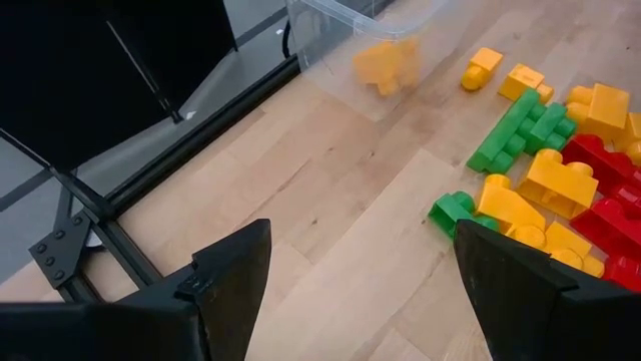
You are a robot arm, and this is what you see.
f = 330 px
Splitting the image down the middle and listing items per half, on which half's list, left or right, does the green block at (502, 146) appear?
Right.
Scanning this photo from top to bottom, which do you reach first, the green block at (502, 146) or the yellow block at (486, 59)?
The yellow block.
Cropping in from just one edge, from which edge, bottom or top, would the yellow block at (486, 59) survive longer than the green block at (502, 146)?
Bottom.
